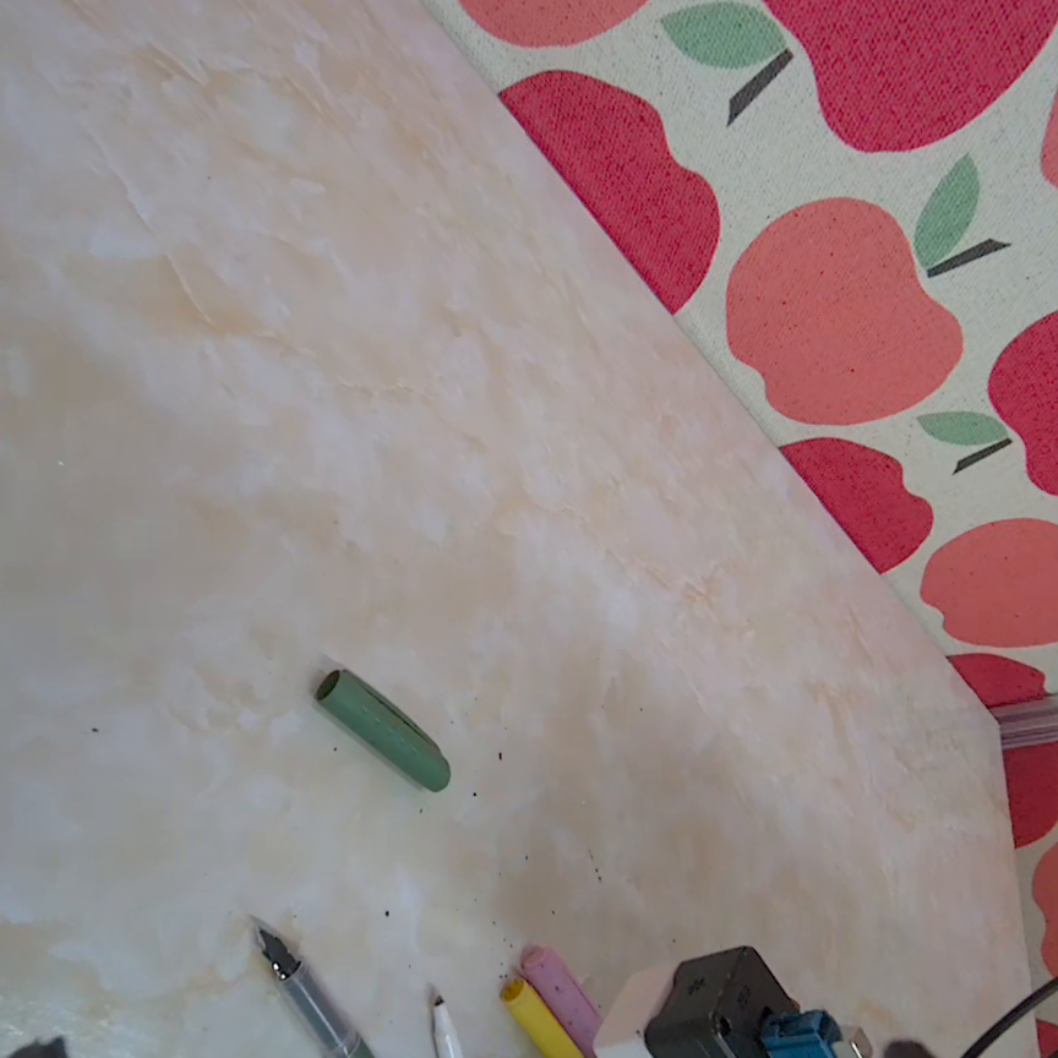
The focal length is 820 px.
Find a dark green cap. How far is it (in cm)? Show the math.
Pixel: (381, 732)
Endpoints: (321, 679), (450, 779)
Span in the image = sqrt((450 - 321)^2 + (779 - 679)^2) = 163 px
Real span: about 6.0 cm
Depth = focal length * real span / span in the image = 820 * 6.0 / 163 = 30.2 cm
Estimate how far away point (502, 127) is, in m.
0.462
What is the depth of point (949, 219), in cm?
51.7
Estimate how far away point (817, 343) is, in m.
0.599
